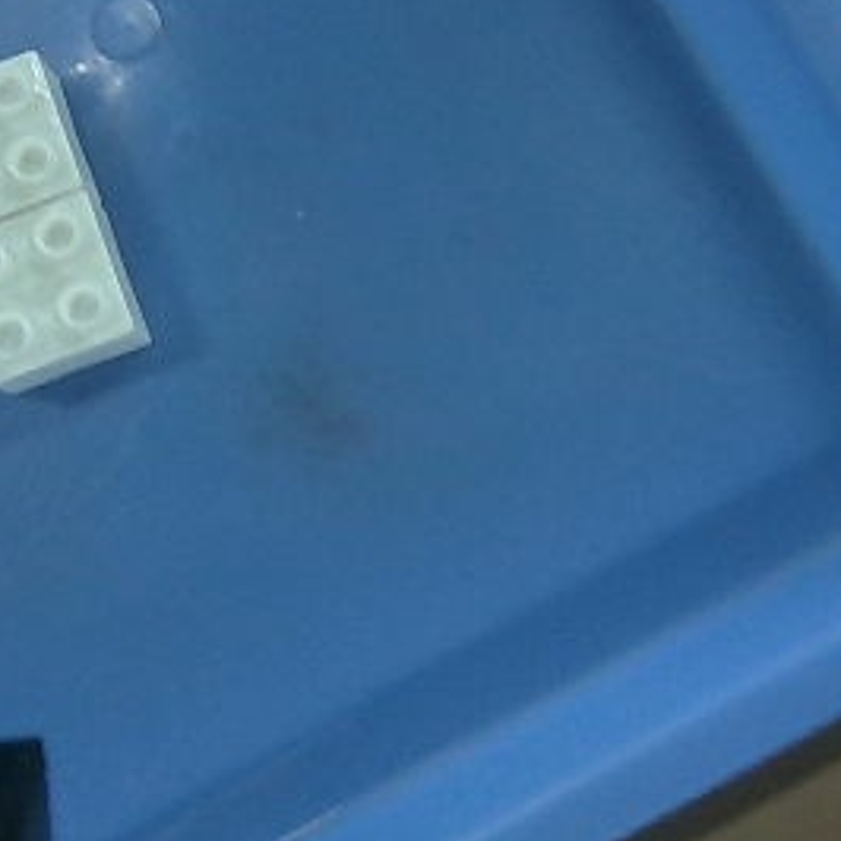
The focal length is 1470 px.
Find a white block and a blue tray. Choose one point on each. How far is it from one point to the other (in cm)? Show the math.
White block: pixel (45, 298), depth ≈ 30.2 cm
Blue tray: pixel (602, 409), depth ≈ 31.2 cm
Difference across the image ≈ 11.8 cm
Depth difference = 31.2 − 30.2 = 1.0 cm
Total distance = √(difference across the image² + depth difference²) = √(11.8² + 1.0²) = 11.8 cm
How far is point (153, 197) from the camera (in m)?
0.325
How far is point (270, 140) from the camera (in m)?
0.326
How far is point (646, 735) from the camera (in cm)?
27.2
